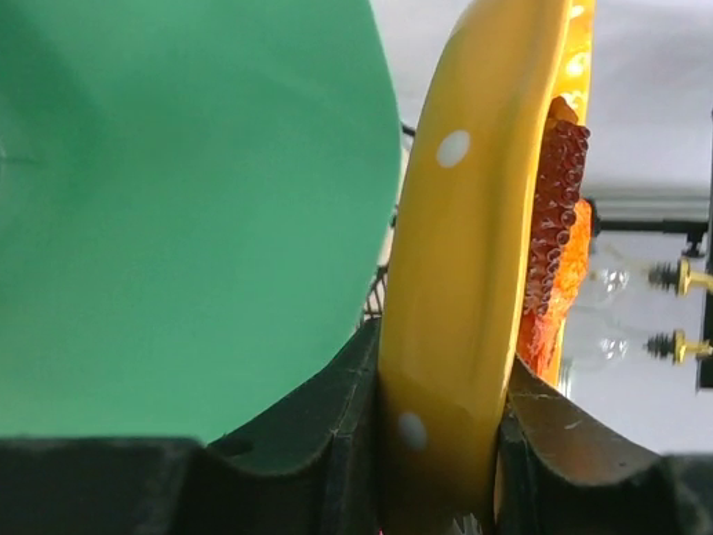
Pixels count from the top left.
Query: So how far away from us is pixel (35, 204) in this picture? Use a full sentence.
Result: The distance between the lens and pixel (35, 204) is 15.7 in.
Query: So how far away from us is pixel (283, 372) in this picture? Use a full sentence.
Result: The distance between the lens and pixel (283, 372) is 10.4 in.
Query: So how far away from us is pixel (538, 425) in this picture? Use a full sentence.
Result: The distance between the lens and pixel (538, 425) is 3.2 in.
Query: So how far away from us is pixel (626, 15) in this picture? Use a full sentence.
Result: The distance between the lens and pixel (626, 15) is 23.6 in.
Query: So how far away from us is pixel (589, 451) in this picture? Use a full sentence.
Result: The distance between the lens and pixel (589, 451) is 2.7 in.
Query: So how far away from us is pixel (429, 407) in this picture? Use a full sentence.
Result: The distance between the lens and pixel (429, 407) is 3.9 in.
